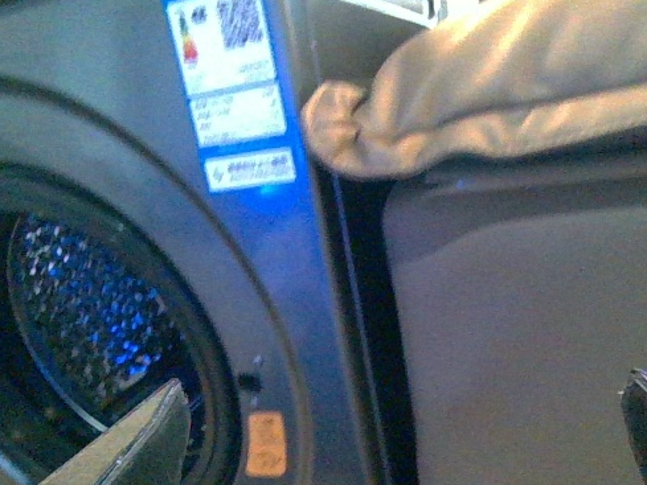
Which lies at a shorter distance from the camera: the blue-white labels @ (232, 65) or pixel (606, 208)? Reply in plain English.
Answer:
Looks like pixel (606, 208).
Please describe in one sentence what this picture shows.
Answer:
The picture shows the front of a grey appliance with a round door and several stickers, beside a plain grey surface with beige fabric draped over its top.
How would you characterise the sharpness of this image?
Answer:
Somewhat blurry and soft
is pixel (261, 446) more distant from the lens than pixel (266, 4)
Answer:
yes
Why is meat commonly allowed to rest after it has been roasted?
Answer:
Resting allows the meat to retain more of its juices when it is carved.
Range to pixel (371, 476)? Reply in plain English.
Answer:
It's 15.5 inches away.
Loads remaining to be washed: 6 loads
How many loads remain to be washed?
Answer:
6 loads
